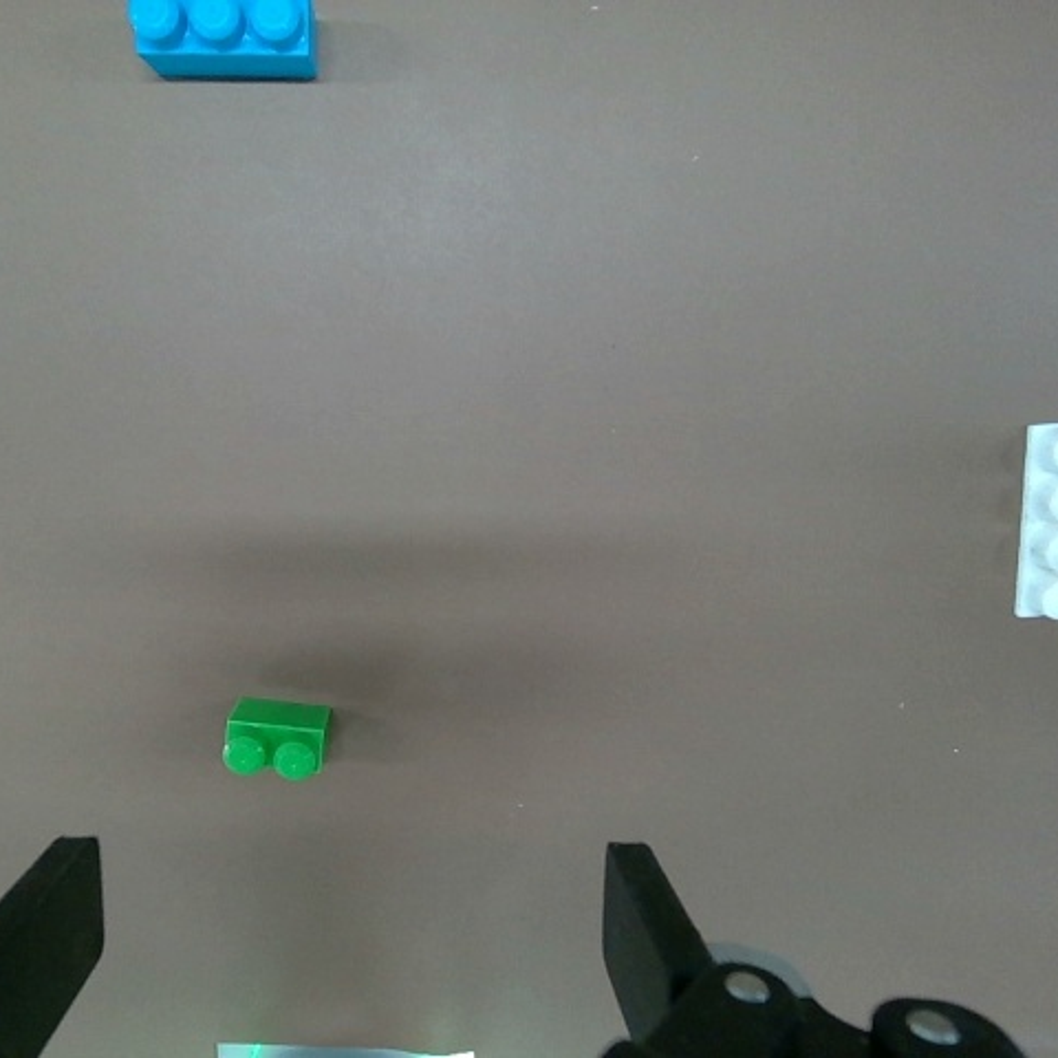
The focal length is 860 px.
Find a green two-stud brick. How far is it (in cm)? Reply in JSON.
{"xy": [283, 737], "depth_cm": 54.2}
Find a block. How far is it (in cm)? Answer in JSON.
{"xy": [186, 38], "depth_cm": 45.4}
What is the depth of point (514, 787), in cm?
59.3
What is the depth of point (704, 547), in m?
0.553
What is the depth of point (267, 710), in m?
0.563
